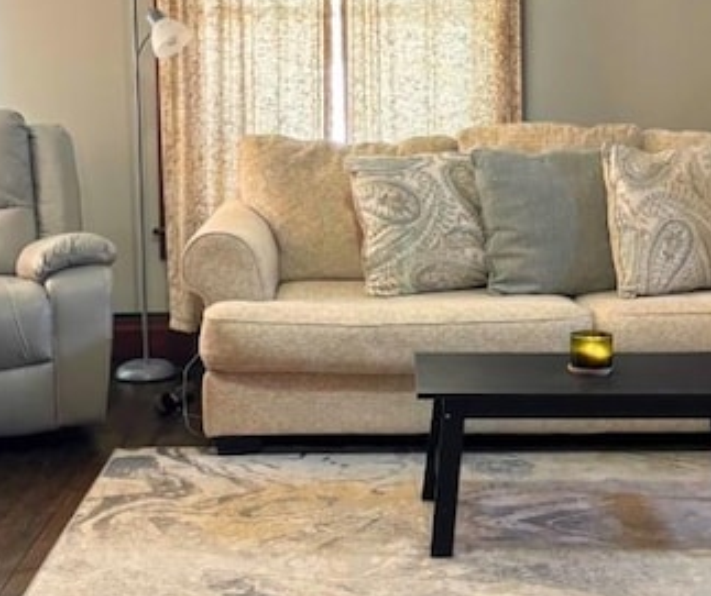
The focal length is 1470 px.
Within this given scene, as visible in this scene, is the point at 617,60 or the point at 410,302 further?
the point at 617,60

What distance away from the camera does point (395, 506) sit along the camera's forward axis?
12.3ft

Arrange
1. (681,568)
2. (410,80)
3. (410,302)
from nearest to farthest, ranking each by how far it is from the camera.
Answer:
(681,568), (410,302), (410,80)

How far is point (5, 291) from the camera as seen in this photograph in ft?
14.1

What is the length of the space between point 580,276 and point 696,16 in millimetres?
1361

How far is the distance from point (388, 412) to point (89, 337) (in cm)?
92

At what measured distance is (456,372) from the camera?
11.6 ft

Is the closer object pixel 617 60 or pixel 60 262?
pixel 60 262

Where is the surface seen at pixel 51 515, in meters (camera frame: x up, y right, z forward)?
(-0.55, -0.77, 3.79)

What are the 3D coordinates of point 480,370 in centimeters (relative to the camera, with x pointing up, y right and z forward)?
(-17, 30, 356)

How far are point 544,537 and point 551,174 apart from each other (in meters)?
1.38

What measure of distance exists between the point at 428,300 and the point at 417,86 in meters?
1.20

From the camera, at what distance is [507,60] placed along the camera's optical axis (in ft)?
17.0

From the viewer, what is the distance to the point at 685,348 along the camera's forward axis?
4085 millimetres

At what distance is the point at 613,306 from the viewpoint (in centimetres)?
414

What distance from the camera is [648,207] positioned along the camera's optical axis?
4.36 m

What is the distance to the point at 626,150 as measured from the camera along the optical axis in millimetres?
4491

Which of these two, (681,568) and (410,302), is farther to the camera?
(410,302)

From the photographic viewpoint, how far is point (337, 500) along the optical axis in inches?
150

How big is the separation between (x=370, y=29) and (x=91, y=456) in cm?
185

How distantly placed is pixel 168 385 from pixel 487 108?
1.49 m

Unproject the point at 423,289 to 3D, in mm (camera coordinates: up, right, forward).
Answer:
(27, 205, 4427)

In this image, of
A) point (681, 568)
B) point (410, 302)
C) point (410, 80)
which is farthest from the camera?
point (410, 80)
